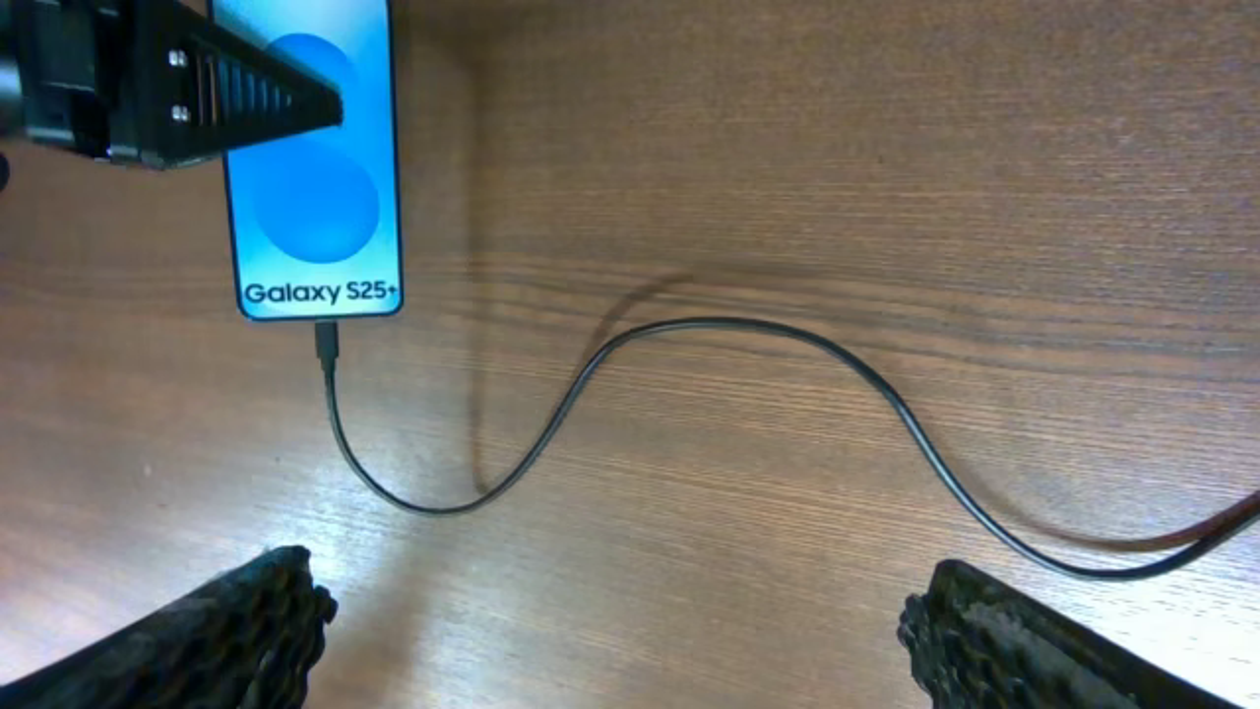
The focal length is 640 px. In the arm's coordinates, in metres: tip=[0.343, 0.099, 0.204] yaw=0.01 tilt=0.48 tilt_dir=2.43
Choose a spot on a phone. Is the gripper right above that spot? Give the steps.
Phone: at (312, 180)
Where the gripper would land: (797, 380)
Gap right in the image ~ -0.219 m
Gap up in the image ~ 0.090 m
Image right, in the arm's axes = (cos(yaw), sin(yaw)) = (cos(0.01), sin(0.01)) = (1.000, 0.010)
Image up, in the arm's axes = (-sin(yaw), cos(yaw)) = (-0.010, 1.000)
Move = gap right * image right + gap up * image up = -0.219 * (1.000, 0.010) + 0.090 * (-0.010, 1.000) = (-0.220, 0.088) m
New position = tip + move = (0.343, 0.099) + (-0.220, 0.088) = (0.123, 0.187) m
Distance to move = sqrt((-0.220)**2 + 0.088**2) = 0.237 m
Lined up (within 0.02 m)? 0.237 >= 0.02, so no
